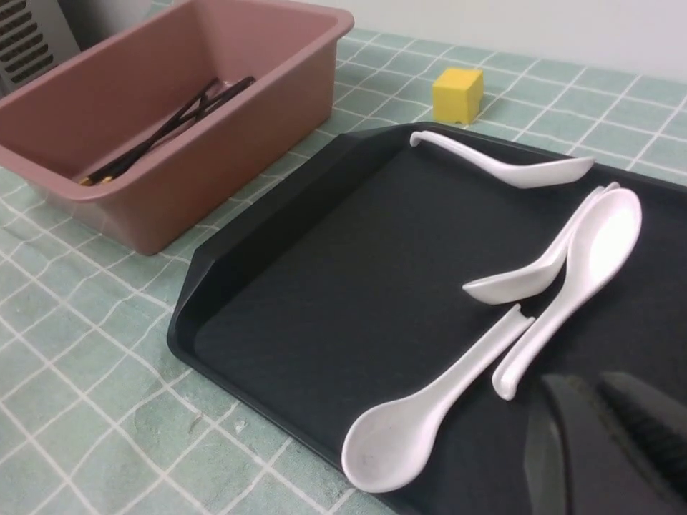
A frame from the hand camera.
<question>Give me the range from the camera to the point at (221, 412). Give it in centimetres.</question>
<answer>The depth is 39.8 cm.</answer>
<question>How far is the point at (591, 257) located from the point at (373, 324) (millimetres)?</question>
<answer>They're about 139 mm apart.</answer>
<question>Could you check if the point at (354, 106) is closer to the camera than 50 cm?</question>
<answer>No</answer>
